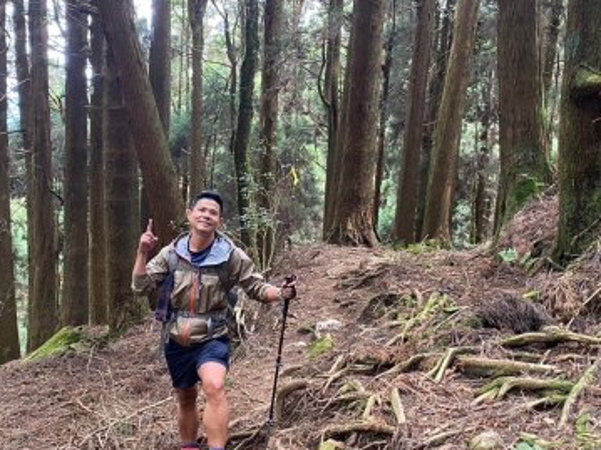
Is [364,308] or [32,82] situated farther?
[32,82]

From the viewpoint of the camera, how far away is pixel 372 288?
23.9 feet

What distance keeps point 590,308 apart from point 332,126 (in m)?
12.8

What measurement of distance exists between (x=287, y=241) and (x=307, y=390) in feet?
20.6

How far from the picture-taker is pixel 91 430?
523cm

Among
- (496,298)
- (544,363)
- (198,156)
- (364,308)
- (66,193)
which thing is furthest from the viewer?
(198,156)

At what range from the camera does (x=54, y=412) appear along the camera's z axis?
19.6 ft

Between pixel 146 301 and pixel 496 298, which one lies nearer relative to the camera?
pixel 496 298

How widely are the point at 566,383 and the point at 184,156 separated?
1652cm

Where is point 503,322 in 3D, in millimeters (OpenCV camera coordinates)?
(1274, 614, 4371)

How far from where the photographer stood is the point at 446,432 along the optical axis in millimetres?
3291

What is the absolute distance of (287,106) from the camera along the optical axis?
777 inches

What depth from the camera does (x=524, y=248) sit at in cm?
614

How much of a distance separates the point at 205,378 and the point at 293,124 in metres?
18.0

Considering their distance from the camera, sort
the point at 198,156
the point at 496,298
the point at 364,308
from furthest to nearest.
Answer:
the point at 198,156, the point at 364,308, the point at 496,298

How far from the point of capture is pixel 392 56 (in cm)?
1851

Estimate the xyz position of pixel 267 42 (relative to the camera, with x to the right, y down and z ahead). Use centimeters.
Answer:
(-70, -378, 1403)

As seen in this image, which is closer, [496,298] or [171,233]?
[496,298]

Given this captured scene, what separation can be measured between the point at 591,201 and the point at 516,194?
2106mm

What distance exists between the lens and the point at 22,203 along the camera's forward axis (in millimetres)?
20126

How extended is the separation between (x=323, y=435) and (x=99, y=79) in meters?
7.06

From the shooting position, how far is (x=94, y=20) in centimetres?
873

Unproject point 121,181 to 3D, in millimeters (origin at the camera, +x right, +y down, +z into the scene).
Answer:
(-2195, -533, 8161)
